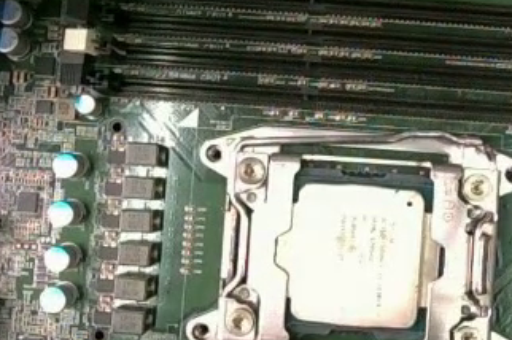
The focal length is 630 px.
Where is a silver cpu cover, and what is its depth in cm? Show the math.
Location: (360, 234)
Edge pixels: (224, 245), (494, 260)
Apparent size = sqrt((494 - 224)^2 + (260 - 245)^2) = 270 px
True size ≈ 8.3 cm
Distance from the camera = focal length * true size / apparent size = 630 * 8.3 / 270 = 19.4 cm
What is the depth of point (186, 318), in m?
0.198
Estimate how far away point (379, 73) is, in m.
0.197
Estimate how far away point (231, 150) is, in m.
0.198
